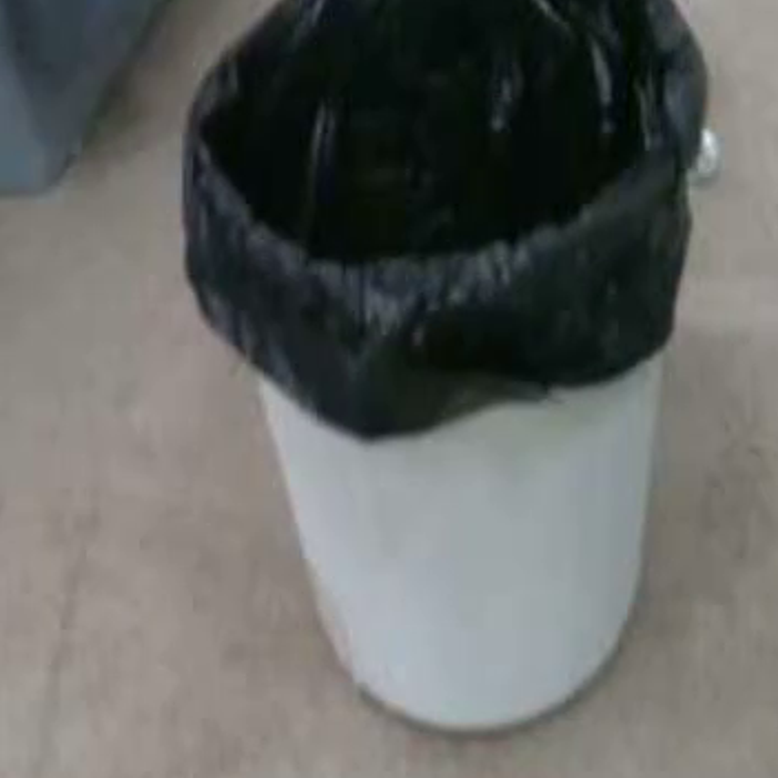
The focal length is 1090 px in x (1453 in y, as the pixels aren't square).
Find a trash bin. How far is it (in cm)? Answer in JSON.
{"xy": [435, 173], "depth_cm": 64.4}
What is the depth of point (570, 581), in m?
0.54
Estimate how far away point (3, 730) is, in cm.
64.9
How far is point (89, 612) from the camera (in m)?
0.69
